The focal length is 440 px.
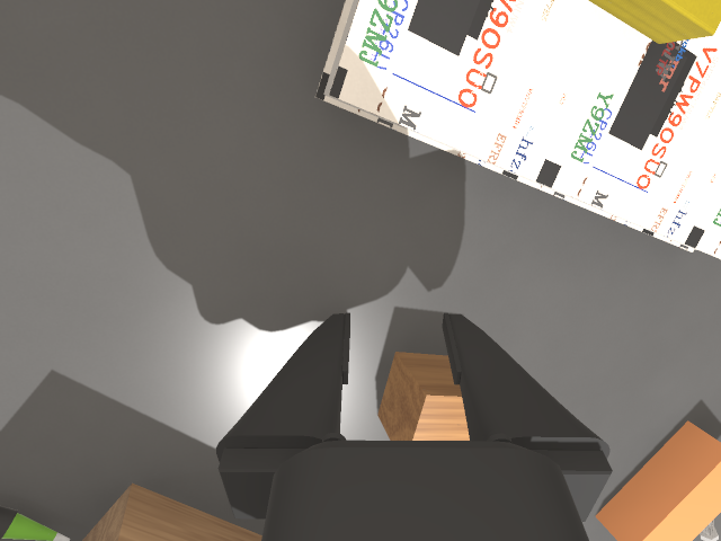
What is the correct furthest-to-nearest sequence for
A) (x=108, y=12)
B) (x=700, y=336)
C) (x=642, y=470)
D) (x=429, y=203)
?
(x=642, y=470) > (x=700, y=336) > (x=429, y=203) > (x=108, y=12)

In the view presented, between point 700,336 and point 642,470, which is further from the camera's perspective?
point 642,470

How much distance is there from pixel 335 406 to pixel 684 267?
177 millimetres

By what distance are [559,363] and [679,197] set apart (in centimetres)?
8.1

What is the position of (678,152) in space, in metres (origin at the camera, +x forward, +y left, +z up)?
(0.150, -0.109, 0.040)

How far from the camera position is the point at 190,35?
0.381 feet

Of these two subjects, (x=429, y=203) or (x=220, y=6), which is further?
(x=429, y=203)

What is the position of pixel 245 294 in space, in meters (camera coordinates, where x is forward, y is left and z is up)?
(0.144, 0.038, -0.008)

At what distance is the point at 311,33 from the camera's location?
12.4 centimetres

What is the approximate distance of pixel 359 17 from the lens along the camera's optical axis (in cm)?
10.8

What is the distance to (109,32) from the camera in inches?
4.38

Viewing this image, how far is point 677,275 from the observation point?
198mm

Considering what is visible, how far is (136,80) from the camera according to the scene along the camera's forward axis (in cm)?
11.6

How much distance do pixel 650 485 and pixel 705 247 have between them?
13.8cm

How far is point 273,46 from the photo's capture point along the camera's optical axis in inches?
4.82

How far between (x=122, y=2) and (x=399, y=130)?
81 millimetres

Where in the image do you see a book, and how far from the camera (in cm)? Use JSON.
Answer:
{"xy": [546, 103], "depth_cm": 13.0}

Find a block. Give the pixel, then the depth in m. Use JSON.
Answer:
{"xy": [669, 491], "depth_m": 0.224}

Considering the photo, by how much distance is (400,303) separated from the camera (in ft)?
0.53
